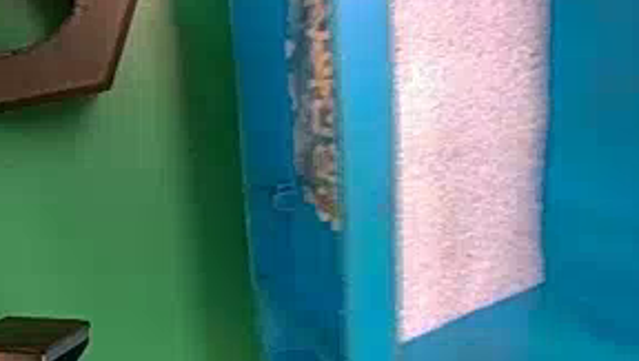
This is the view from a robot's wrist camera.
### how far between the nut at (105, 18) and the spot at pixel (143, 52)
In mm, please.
54

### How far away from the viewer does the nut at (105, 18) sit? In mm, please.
157

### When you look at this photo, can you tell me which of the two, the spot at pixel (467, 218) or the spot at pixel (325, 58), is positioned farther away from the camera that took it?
spot at pixel (467, 218)

